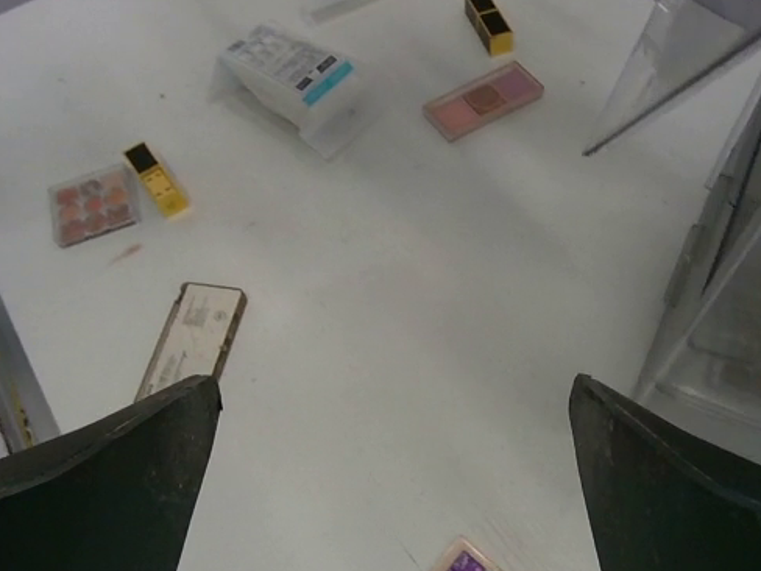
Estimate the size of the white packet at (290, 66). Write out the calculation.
Real size ≈ 14.4 cm
Endpoints: (251, 31), (362, 130)
Apparent size = √((362 - 251)² + (130 - 31)²) = 149 px
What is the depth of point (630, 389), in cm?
42.5
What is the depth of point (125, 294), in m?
0.49
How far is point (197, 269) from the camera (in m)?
0.50
